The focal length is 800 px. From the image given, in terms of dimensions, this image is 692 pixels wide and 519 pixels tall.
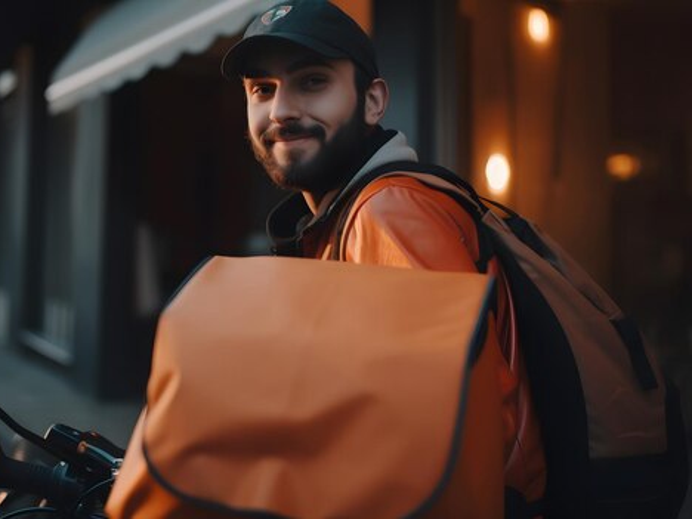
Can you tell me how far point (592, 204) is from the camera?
17.6ft

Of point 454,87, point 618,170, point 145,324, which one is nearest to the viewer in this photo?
point 454,87

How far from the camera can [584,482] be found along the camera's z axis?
119cm

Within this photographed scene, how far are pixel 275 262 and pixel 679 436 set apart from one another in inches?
29.3

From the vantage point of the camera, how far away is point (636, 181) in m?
5.93

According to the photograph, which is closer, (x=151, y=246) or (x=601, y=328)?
(x=601, y=328)

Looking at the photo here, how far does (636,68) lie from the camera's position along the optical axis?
6.05 meters

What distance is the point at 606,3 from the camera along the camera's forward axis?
16.2 feet

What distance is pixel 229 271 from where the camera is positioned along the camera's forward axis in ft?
3.35

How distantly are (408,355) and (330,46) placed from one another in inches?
25.3

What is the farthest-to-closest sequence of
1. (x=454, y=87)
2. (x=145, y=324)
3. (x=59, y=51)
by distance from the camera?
(x=59, y=51), (x=145, y=324), (x=454, y=87)

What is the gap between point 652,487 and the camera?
4.11ft

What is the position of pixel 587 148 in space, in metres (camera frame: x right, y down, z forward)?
(1.58, -0.73, 5.32)

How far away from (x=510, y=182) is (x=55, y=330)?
243 inches

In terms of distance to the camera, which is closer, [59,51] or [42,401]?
[42,401]

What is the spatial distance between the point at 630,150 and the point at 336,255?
5.12 meters

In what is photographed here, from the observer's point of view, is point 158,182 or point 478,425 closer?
point 478,425

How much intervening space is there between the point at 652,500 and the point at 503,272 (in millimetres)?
415

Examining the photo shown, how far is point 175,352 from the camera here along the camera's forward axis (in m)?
0.93

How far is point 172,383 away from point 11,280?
10.0 m

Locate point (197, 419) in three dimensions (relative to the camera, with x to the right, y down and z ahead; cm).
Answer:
(-17, 18, 89)

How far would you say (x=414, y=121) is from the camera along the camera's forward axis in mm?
3926

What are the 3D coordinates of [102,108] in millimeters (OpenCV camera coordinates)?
(-2223, -1379, 7184)
